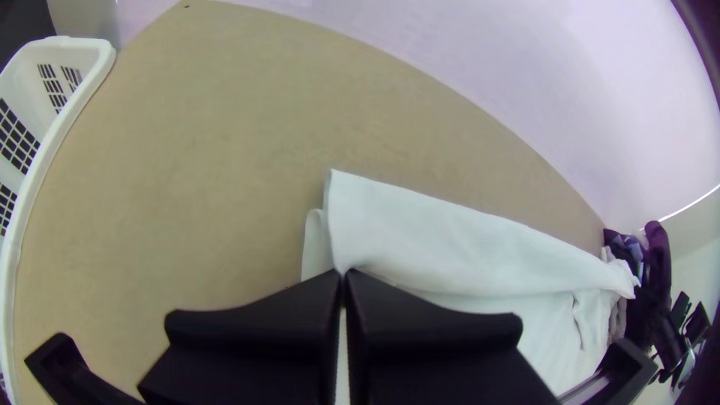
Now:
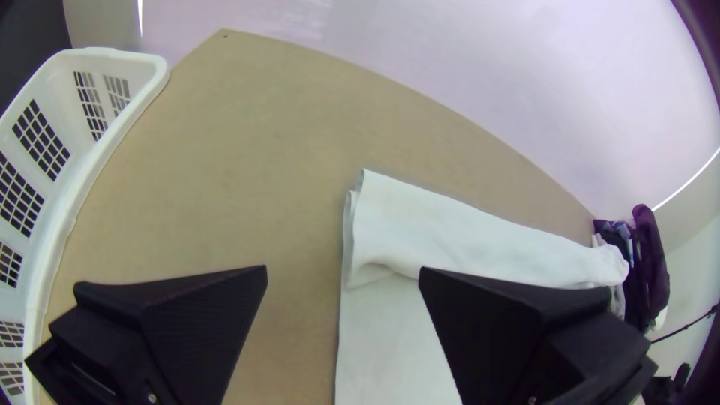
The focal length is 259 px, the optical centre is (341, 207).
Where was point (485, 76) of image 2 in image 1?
[503, 57]
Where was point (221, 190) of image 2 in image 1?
[148, 217]
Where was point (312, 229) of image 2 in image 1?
[259, 272]
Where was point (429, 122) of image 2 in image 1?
[433, 111]
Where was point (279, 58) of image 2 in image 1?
[244, 29]
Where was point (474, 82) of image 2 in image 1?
[490, 62]
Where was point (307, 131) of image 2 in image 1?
[263, 127]
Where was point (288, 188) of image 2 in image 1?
[229, 214]
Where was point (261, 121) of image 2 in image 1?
[205, 115]
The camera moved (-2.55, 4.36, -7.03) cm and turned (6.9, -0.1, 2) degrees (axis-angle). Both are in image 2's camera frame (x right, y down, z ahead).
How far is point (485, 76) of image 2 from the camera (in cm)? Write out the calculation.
In image 1: (503, 57)
Lens distortion: too large to triangulate
Depth by eye ≈ 41.3 cm
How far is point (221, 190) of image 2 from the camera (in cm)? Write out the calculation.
In image 1: (148, 217)
Lens distortion: too large to triangulate
Depth by eye ≈ 21.0 cm
